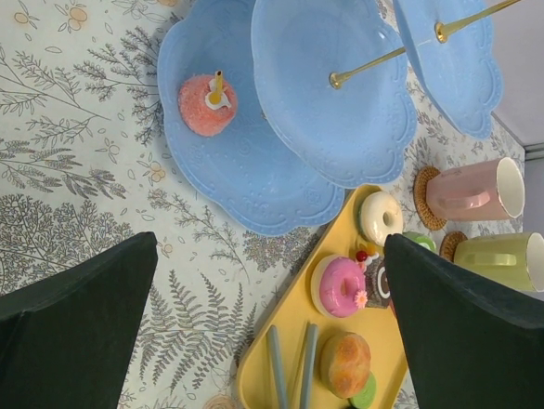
> If the yellow tray at <374, 323> stays put, which way does the pink mug go to reach it, right or left?
Left.
> To get to the pink sugared doughnut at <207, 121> in this view, which way must the pink mug slide, left or right?
Left.
> depth relative to the camera, the pink mug vs the pink sugared doughnut: farther or closer?
Farther.
> Locate the pink mug first; is the brown bun on its left or right side in the image?
Left.
> Hey, quick question: would the pink mug be too wide for the gripper if the fingers open to 0.043 m? Yes or no?
Yes.
> Image-space vertical direction needed to move the pink sugared doughnut onto the pink mug: up or down?
Down.
